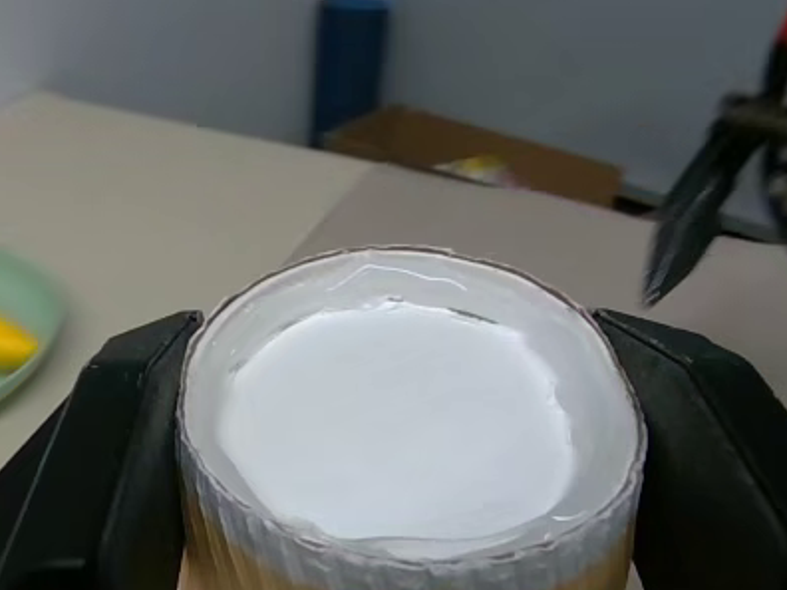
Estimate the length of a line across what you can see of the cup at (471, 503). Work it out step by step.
Actual size ≈ 4.5 cm
Endpoints: (185, 503), (636, 503)
Apparent size = 636 − 185 = 451 px
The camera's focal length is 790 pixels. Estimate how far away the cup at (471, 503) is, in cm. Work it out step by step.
Depth = focal length × actual size / apparent size = 790 × 4.5 / 451 = 7.9 cm
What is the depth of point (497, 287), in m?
0.098
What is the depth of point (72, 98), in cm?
91.8
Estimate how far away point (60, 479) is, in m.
0.066
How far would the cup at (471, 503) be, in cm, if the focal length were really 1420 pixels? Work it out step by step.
Depth = focal length × actual size / apparent size = 1420 × 4.5 / 451 = 14.2 cm
